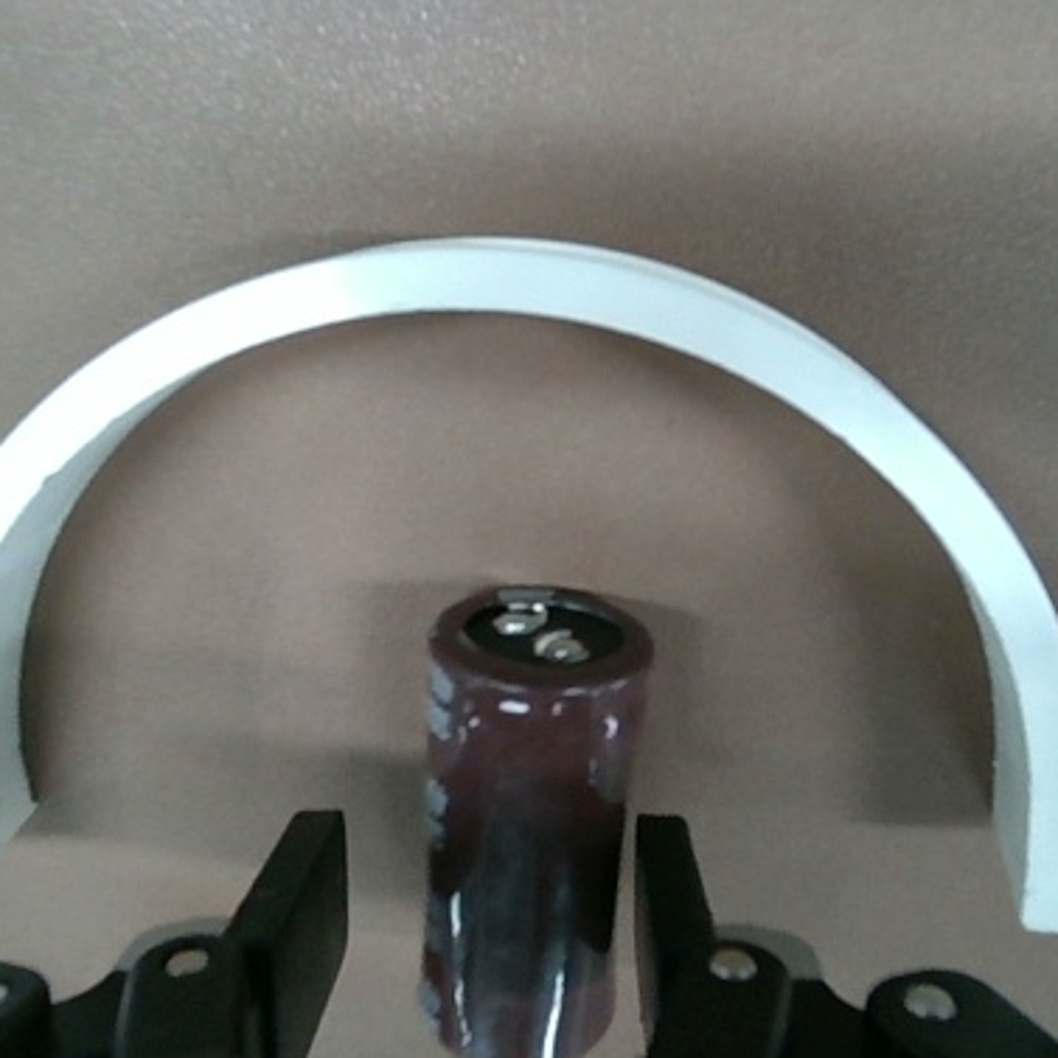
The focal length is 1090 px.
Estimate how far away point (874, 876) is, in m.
0.169
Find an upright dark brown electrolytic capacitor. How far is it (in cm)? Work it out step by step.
Location: (531, 826)
Edge pixels: (428, 825), (621, 833)
Span in the image = sqrt((621 - 428)^2 + (833 - 825)^2) = 193 px
True span: about 2.6 cm
Depth = focal length * true span / span in the image = 1090 * 2.6 / 193 = 14.7 cm
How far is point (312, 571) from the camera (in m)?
0.159
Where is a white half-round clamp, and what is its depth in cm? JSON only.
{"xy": [458, 279], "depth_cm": 12.4}
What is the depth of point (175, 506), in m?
0.158
